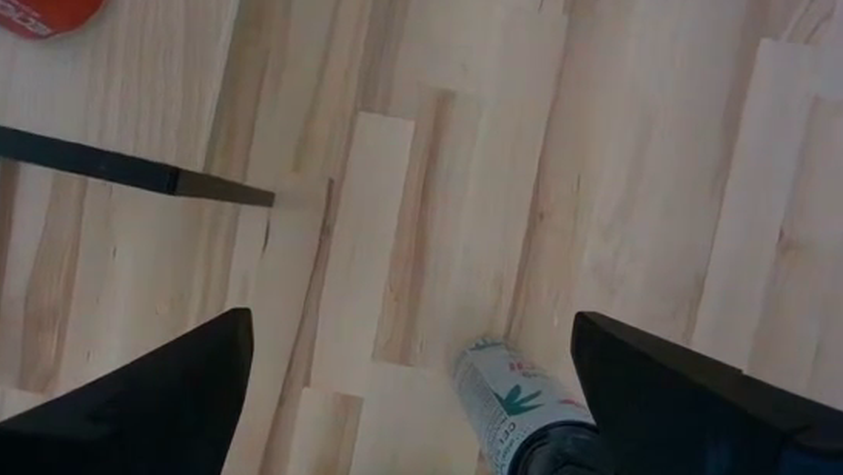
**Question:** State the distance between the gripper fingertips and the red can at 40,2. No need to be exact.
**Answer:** Approximately 19 centimetres.

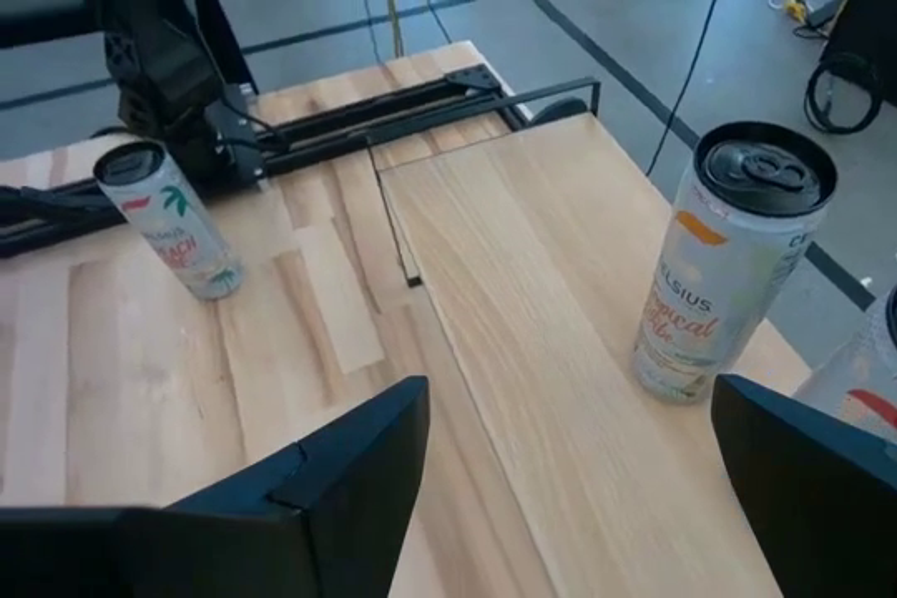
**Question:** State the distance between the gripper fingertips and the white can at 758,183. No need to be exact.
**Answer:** Approximately 14 centimetres.

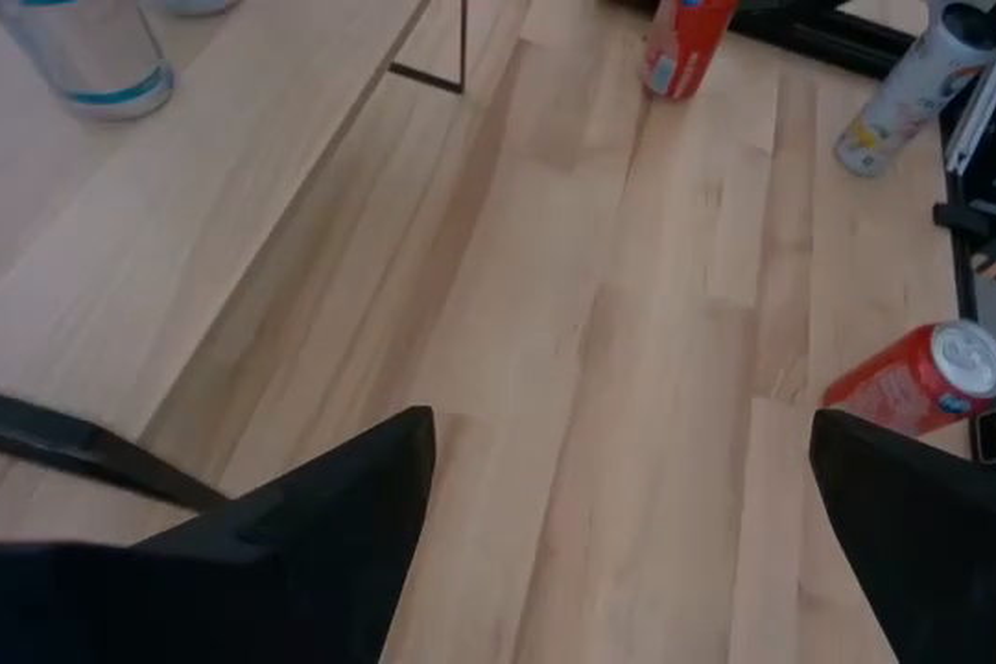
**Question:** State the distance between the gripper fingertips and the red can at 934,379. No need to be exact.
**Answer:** Approximately 34 centimetres.

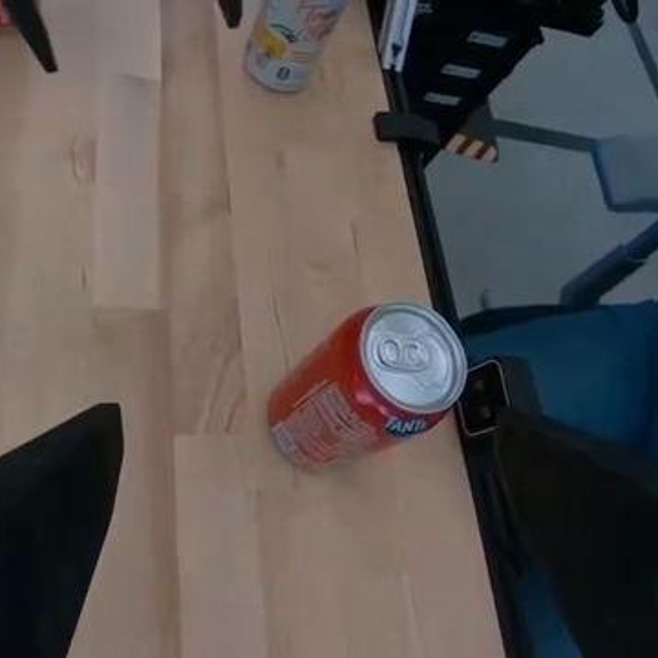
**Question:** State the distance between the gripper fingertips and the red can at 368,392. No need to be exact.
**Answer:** Approximately 16 centimetres.

